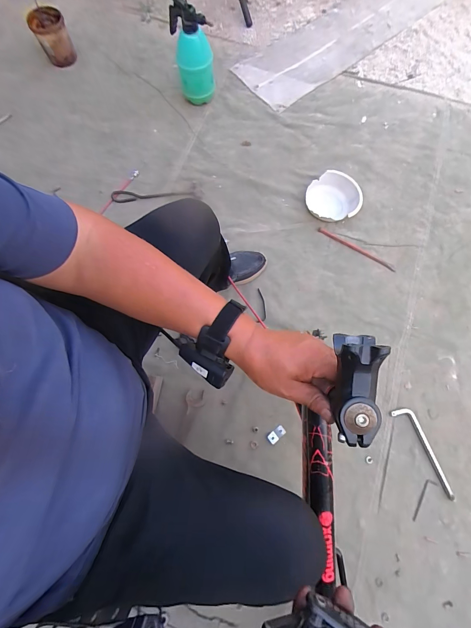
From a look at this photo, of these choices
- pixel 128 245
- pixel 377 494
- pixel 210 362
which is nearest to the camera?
pixel 128 245

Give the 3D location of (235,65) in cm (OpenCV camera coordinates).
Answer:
(-0.1, -99.0, 115.4)

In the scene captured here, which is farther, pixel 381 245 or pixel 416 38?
pixel 416 38

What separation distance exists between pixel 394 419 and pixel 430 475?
0.163m

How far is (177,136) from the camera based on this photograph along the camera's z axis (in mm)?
1093

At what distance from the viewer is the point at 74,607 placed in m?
0.339

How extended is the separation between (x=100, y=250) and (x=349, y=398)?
11.10 inches

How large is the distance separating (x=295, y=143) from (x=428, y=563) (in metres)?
1.312

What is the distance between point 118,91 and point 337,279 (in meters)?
1.164

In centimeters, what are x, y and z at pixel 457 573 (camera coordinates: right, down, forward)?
(55.5, 64.8, 74.8)

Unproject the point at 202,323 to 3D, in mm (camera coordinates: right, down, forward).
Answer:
(-37, 10, 332)

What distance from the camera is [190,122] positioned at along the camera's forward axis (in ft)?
3.552

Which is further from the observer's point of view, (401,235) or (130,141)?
(130,141)

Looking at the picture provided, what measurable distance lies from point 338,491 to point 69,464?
0.737 meters

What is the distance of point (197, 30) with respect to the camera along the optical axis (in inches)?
36.19

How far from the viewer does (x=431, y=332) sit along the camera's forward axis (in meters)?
0.890

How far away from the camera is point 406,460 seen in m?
0.803

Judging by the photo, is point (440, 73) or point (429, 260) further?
point (440, 73)

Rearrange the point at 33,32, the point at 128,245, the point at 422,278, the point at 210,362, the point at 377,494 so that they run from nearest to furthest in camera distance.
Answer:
the point at 128,245
the point at 210,362
the point at 377,494
the point at 422,278
the point at 33,32

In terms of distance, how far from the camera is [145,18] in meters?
1.283

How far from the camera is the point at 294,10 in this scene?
3.953ft

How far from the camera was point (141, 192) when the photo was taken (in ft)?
3.264

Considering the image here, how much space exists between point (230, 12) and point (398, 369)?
1549mm
